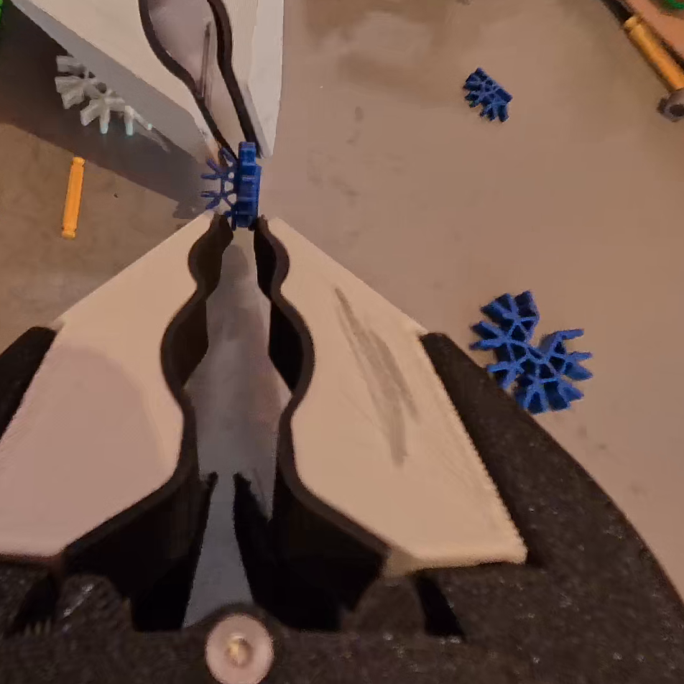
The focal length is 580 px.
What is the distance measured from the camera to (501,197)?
8.33 inches

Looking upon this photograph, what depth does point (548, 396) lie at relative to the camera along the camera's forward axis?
0.193m

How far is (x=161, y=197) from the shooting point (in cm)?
16.6

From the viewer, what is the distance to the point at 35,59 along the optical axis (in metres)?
0.161

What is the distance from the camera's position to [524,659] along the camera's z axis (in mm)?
62

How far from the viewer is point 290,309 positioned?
102 mm
